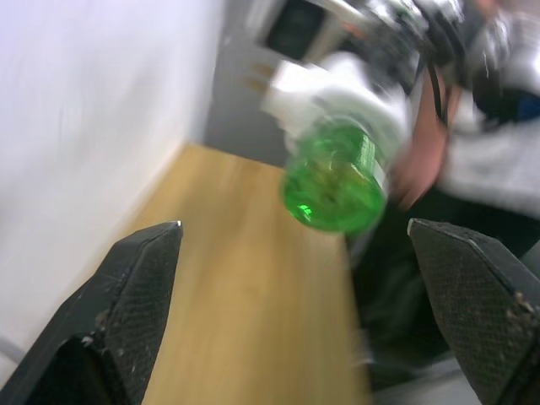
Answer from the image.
The width of the green bottle seen at (334, 189) is 4.4 cm.
Measured from the camera, the green bottle seen at (334, 189) is 14.4 cm away.
